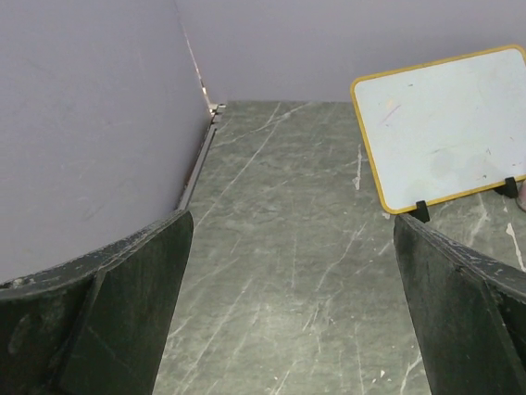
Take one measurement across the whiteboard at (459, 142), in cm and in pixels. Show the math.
True size ≈ 21.0 cm
Edges: (437, 61), (473, 193)
Size in pixels = √((473 - 437)² + (193 - 61)²) = 137 px
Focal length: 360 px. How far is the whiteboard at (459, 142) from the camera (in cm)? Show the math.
Depth = focal length · true size / size in pixels = 360 · 21.0 / 137 = 55.2 cm
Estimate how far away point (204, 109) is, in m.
0.75
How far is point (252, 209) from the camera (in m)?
0.59
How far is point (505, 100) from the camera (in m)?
0.57
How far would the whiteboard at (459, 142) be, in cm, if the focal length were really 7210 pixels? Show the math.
Depth = focal length · true size / size in pixels = 7210 · 21.0 / 137 = 1105.2 cm
